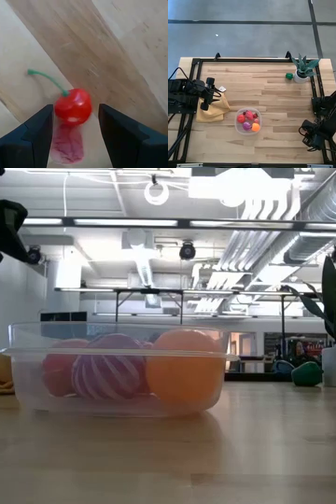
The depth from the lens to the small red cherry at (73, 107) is 11 centimeters.
